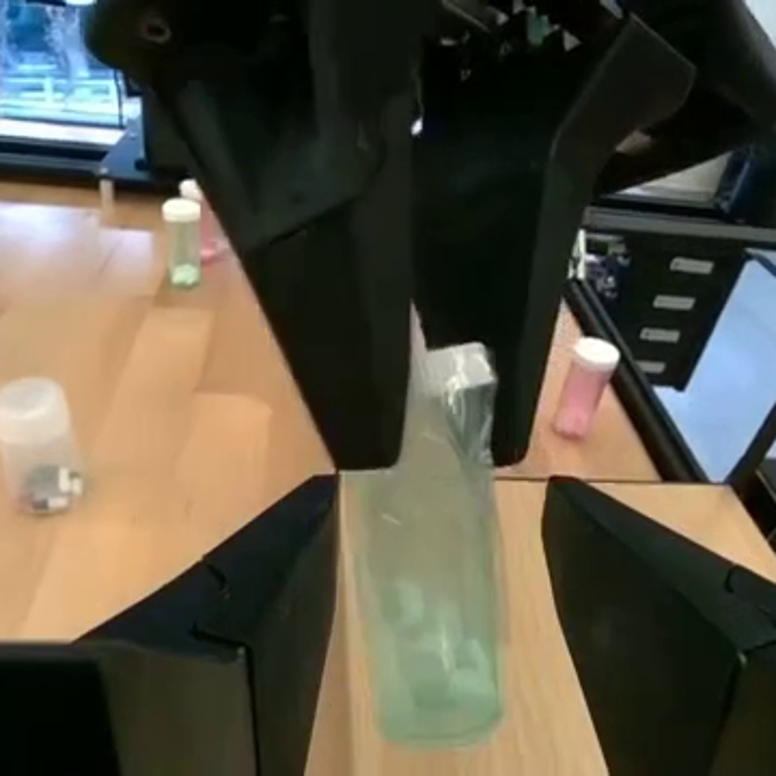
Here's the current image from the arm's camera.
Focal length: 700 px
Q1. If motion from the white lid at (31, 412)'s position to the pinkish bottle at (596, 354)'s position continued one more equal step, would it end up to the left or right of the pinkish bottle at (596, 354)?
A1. Right.

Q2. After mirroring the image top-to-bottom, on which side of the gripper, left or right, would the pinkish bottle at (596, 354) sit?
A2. Right.

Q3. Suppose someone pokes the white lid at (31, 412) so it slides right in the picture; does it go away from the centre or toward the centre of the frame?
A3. Toward the centre.

